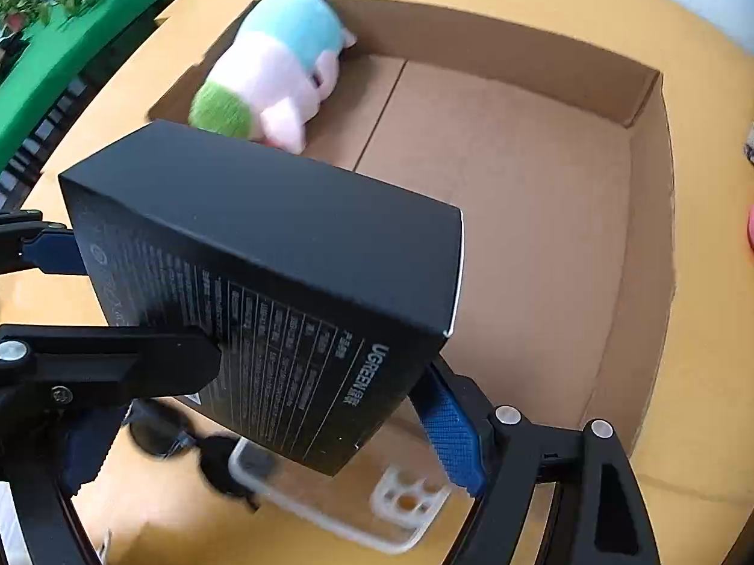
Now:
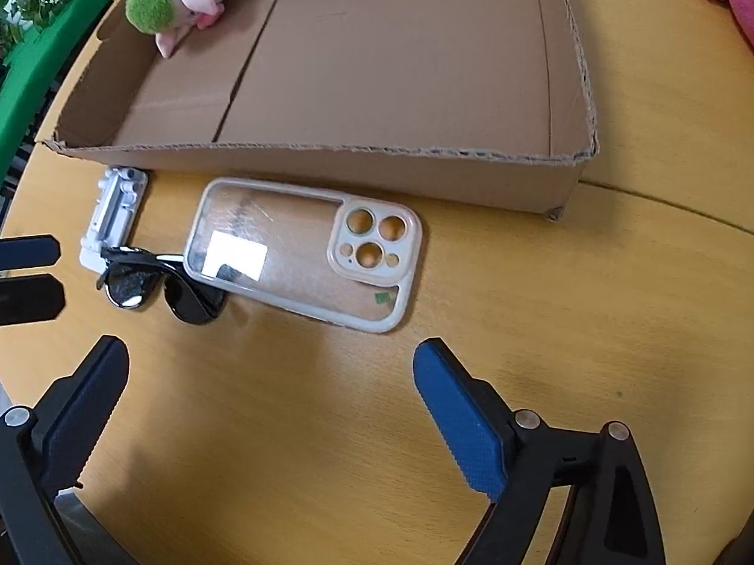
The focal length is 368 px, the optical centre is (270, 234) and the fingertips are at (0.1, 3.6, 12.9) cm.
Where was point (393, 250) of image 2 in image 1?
[425, 503]
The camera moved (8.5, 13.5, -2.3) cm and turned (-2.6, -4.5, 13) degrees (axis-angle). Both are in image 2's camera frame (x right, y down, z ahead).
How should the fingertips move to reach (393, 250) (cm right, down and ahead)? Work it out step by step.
In image 1: (425, 503)
Lens distortion: too large to triangulate
Estimated depth ≈ 20.1 cm
Right of the camera ≈ 7.0 cm
Down from the camera ≈ 0.9 cm
From the fingertips = (right, down, depth) - fingertips = (7.0, 0.9, 20.1) - (0.1, 3.6, 12.9) = (6.9, -2.7, 7.2) cm
Between the fingers? no
